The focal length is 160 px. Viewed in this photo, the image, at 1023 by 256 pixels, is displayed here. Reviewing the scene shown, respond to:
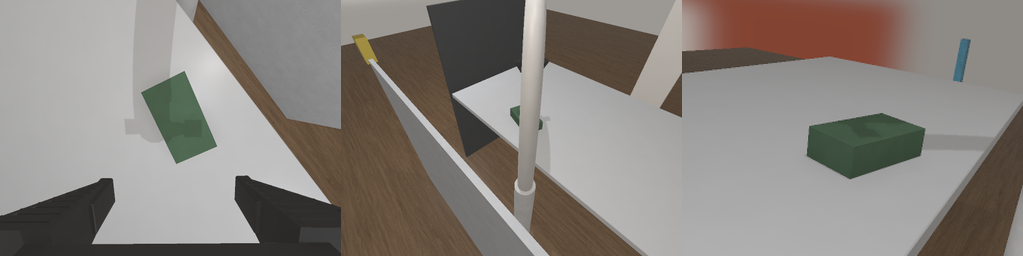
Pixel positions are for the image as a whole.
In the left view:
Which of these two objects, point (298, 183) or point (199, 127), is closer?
point (199, 127)

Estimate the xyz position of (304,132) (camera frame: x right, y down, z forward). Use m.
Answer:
(0.927, 0.031, 1.102)

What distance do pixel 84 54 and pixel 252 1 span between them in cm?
68.7

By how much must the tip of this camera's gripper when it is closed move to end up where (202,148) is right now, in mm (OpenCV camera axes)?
(73, 6, 261)

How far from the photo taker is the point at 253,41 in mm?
813

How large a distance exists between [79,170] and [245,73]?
1062mm

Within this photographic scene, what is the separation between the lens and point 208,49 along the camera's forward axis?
1.247 ft

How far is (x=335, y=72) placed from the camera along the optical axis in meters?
0.561

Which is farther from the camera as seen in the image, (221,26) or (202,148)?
(221,26)

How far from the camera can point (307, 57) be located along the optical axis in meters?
0.615

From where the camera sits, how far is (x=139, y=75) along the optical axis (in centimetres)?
39.6

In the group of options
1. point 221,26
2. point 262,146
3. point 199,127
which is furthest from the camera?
point 221,26

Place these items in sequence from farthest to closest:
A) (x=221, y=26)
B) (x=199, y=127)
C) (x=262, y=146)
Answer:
(x=221, y=26)
(x=262, y=146)
(x=199, y=127)

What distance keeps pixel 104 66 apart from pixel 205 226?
528 millimetres

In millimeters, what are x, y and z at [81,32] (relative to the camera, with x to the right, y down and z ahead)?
(-214, -229, 380)

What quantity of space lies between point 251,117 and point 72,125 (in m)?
0.472

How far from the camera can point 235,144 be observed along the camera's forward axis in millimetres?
424

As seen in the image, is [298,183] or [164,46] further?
[298,183]

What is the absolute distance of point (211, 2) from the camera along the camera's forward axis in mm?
882

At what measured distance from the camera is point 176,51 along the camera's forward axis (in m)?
0.383

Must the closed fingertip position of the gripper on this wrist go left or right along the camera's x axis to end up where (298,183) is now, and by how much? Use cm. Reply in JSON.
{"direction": "right", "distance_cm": 35.4}

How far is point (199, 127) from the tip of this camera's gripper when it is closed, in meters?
0.263

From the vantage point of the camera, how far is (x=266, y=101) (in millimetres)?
1067

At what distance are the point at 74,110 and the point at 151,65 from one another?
23.2 cm

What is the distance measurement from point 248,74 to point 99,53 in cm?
95.5

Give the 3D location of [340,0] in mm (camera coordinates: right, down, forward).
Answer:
(443, -330, 412)
